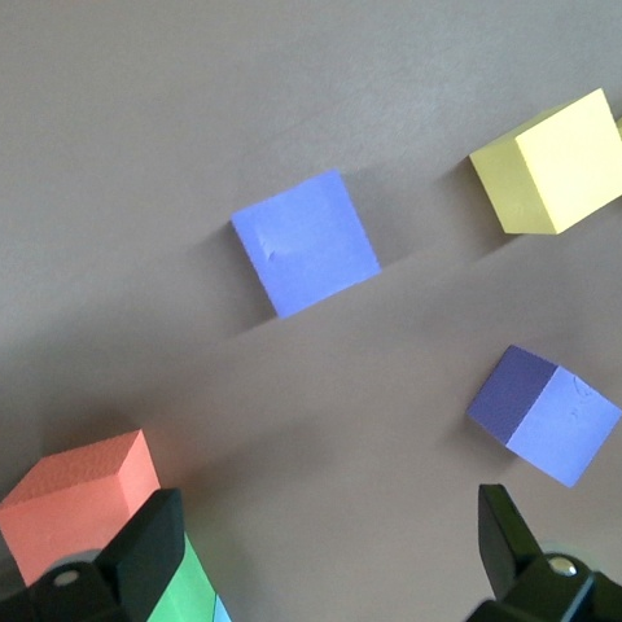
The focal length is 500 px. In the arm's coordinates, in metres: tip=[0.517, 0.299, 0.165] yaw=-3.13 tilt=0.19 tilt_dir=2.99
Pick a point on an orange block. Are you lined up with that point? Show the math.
Orange block: pixel (78, 498)
Going straight down, the gripper lands at: (295, 367)
Error right in the picture ~ -0.118 m
Error up in the picture ~ -0.048 m
Picture right, in the arm's axes = (cos(yaw), sin(yaw)) = (cos(-3.13), sin(-3.13)) = (-1.000, -0.012)
Picture up, in the arm's axes = (-sin(yaw), cos(yaw)) = (0.012, -1.000)
Move = error right * picture right + error up * picture up = -0.118 * (-1.000, -0.012) + (-0.048) * (0.012, -1.000) = (0.117, 0.049) m
Goal = tip + move = (0.517, 0.299) + (0.117, 0.049) = (0.634, 0.348) m
Length of the move = sqrt(0.117**2 + 0.049**2) = 0.127 m
Lined up (within 0.02 m)? 0.127 >= 0.02, so no
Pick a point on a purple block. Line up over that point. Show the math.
Purple block: pixel (533, 404)
Going straight down, the gripper lands at: (295, 367)
Error right in the picture ~ 0.140 m
Error up in the picture ~ -0.019 m
Picture right, in the arm's axes = (cos(yaw), sin(yaw)) = (cos(-3.13), sin(-3.13)) = (-1.000, -0.012)
Picture up, in the arm's axes = (-sin(yaw), cos(yaw)) = (0.012, -1.000)
Move = error right * picture right + error up * picture up = 0.140 * (-1.000, -0.012) + (-0.019) * (0.012, -1.000) = (-0.140, 0.017) m
Goal = tip + move = (0.517, 0.299) + (-0.140, 0.017) = (0.377, 0.316) m
Length of the move = sqrt((-0.140)**2 + 0.017**2) = 0.141 m
Lined up already (within 0.02 m)? 0.141 >= 0.02, so no
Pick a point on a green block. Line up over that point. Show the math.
Green block: pixel (187, 601)
Going straight down, the gripper lands at: (295, 367)
Error right in the picture ~ -0.070 m
Error up in the picture ~ -0.127 m
Picture right, in the arm's axes = (cos(yaw), sin(yaw)) = (cos(-3.13), sin(-3.13)) = (-1.000, -0.012)
Picture up, in the arm's axes = (-sin(yaw), cos(yaw)) = (0.012, -1.000)
Move = error right * picture right + error up * picture up = -0.070 * (-1.000, -0.012) + (-0.127) * (0.012, -1.000) = (0.068, 0.128) m
Goal = tip + move = (0.517, 0.299) + (0.068, 0.128) = (0.585, 0.427) m
Length of the move = sqrt(0.068**2 + 0.128**2) = 0.145 m
Lined up already (within 0.02 m)? 0.145 >= 0.02, so no
